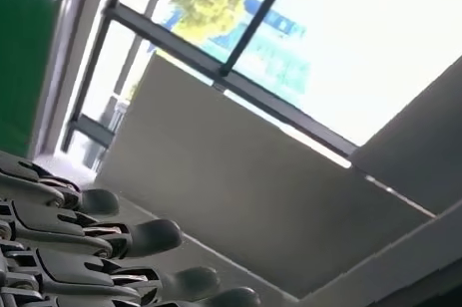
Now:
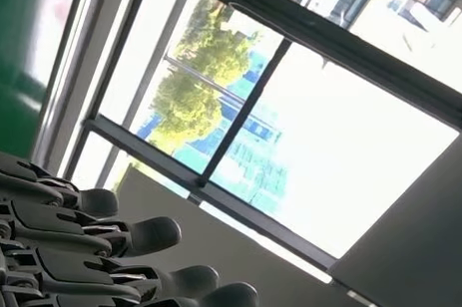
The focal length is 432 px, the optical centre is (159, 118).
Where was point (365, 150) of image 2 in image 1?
[398, 36]
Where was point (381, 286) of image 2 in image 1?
[399, 171]
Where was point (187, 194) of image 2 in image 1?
[210, 82]
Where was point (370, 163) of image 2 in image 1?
[402, 51]
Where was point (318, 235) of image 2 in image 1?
[341, 124]
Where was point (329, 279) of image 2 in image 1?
[349, 164]
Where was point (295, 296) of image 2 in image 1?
[314, 181]
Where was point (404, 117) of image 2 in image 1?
out of view
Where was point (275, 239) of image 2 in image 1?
[298, 127]
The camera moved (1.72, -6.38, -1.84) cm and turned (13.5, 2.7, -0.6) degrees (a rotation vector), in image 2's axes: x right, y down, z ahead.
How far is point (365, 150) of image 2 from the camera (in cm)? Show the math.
In image 1: (398, 36)
Lens distortion: small
Without the rotation = (398, 36) rotated by (-13.5, -2.7, 0.6) degrees = (369, 142)
Disparity in y = 142 - 150 = -8 px, too small to triangulate
Depth by eye: about 286.1 cm
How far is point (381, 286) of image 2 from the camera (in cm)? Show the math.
In image 1: (399, 171)
Lens distortion: small
Without the rotation = (399, 171) rotated by (-13.5, -2.7, 0.6) degrees = (385, 279)
Disparity in y = 279 - 286 = -7 px, too small to triangulate
Depth by eye: about 299.1 cm
